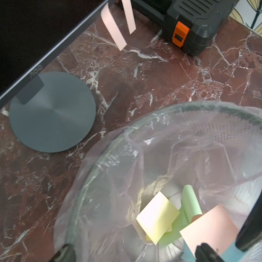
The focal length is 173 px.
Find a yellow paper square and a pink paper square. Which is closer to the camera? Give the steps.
Yellow paper square: at (156, 217), depth ≈ 30.8 cm
Pink paper square: at (209, 229), depth ≈ 24.8 cm
Comparison: 24.8 < 30.8
Closer: pink paper square
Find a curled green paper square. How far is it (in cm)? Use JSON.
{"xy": [190, 201], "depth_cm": 28.4}
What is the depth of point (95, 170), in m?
0.133
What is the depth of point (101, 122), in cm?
43.3
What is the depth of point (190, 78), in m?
0.490
